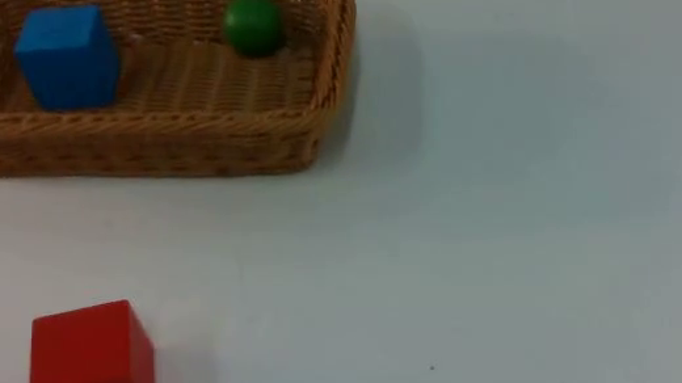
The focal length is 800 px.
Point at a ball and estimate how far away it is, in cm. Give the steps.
Position in the image: (255, 33)
Edge pixels: (223, 28), (281, 22)
Span in the image = sqrt((281 - 223)**2 + (28 - 22)**2) = 58 px
Real span ~ 4.3 cm
Distance = focal length * real span / span in the image = 800 * 4.3 / 58 = 59.3 cm
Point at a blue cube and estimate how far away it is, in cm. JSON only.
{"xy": [66, 51], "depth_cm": 54.0}
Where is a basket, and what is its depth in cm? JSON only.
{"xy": [176, 131], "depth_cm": 49.4}
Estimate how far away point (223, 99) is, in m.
0.586
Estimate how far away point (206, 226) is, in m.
0.525
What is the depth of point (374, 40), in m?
0.649
